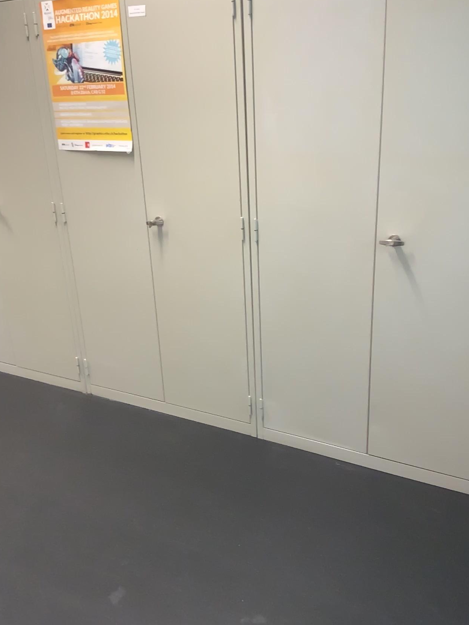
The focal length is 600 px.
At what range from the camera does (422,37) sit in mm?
1815

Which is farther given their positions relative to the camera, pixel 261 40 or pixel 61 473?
pixel 61 473

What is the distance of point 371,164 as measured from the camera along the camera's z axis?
2026 mm

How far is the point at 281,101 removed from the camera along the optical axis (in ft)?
6.90

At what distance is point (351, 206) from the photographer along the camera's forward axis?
212cm

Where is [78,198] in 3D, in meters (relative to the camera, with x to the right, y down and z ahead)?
(-0.71, -0.52, 2.72)

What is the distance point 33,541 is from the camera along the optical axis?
2123 millimetres

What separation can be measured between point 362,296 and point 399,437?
0.58m

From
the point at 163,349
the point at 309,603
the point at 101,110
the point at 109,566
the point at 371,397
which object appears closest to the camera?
the point at 309,603

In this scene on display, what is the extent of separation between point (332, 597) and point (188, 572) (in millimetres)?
462

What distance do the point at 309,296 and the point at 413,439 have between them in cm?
68

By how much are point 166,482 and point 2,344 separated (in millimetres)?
1474

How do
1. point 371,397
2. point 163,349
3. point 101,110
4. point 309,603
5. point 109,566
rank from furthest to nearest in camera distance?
1. point 163,349
2. point 101,110
3. point 371,397
4. point 109,566
5. point 309,603

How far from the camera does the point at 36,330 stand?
10.4 ft

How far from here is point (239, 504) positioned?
7.43ft

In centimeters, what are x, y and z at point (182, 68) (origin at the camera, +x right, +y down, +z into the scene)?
(-19, -92, 225)

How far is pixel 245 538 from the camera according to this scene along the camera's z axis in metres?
2.09

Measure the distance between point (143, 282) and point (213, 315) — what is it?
1.24 feet

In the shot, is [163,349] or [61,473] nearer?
[61,473]

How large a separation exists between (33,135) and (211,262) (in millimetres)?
1032

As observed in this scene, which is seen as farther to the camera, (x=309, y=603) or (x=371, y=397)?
(x=371, y=397)

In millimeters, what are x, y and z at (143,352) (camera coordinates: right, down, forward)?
(-432, 190, 2859)

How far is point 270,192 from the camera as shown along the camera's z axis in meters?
2.25
